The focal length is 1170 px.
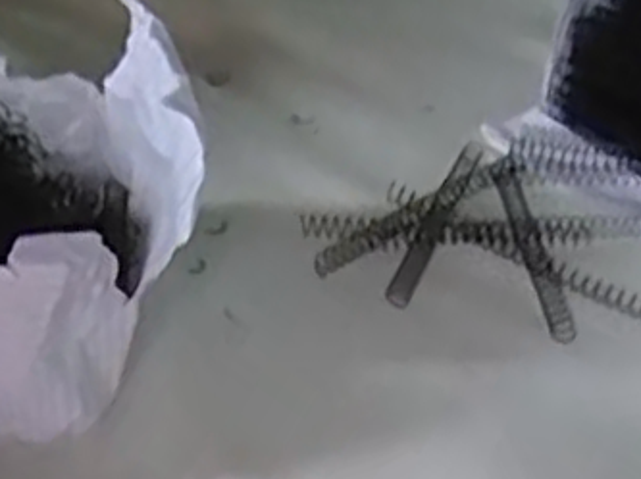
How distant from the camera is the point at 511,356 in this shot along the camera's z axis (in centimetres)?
55.4

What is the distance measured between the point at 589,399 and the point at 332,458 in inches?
4.94

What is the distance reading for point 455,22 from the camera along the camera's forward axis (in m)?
0.828

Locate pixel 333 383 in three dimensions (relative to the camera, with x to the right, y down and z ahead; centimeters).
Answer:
(0.6, 6.6, 53.3)

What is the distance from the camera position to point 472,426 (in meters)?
0.522

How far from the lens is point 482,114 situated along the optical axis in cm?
72.4

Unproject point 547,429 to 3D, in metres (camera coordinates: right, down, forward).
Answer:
(0.101, 0.085, 0.521)

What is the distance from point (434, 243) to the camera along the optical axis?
59.6 cm

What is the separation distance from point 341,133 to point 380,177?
0.202 feet

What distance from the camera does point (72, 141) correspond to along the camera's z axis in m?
0.594

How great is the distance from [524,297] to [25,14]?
1.596 ft

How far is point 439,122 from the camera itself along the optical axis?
0.725 meters

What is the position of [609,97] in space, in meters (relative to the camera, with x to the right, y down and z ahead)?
(0.169, -0.083, 0.695)

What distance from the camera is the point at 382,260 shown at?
0.590 metres

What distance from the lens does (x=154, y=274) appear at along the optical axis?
0.512m

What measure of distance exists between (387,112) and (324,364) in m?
0.244

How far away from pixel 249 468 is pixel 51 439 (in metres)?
0.084

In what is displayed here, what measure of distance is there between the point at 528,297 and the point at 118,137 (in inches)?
8.65
